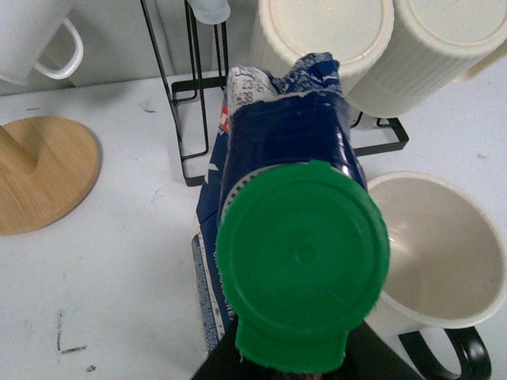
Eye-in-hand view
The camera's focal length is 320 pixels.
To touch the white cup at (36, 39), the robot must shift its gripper 15 cm to the left, 5 cm up and 15 cm forward.
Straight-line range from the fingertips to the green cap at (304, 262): 5 cm.
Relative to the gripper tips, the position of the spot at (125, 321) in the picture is lower.
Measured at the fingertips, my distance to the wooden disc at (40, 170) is 27 cm.
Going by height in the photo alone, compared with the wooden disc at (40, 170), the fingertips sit lower.
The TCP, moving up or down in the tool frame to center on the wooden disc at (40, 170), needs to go 5 cm down.
